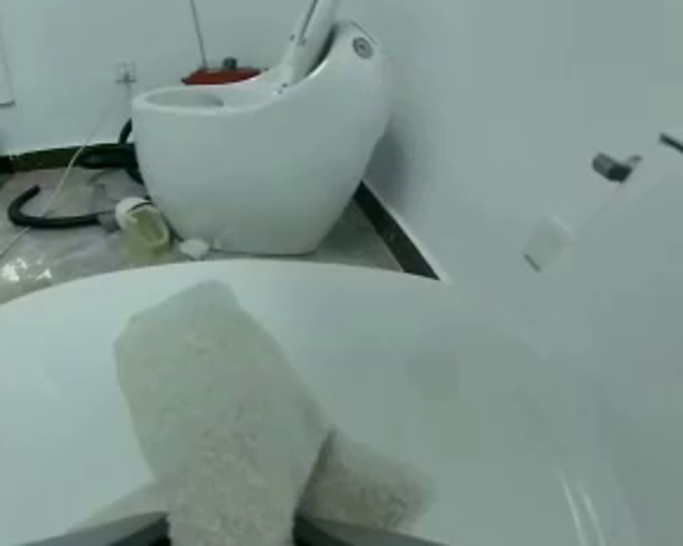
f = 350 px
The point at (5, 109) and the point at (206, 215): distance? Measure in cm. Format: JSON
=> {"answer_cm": 127.9}
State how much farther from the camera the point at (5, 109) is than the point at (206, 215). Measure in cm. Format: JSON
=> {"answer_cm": 17.7}
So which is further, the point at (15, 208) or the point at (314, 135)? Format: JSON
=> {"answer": "point at (15, 208)"}
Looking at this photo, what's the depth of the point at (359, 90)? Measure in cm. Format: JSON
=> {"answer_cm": 81.6}
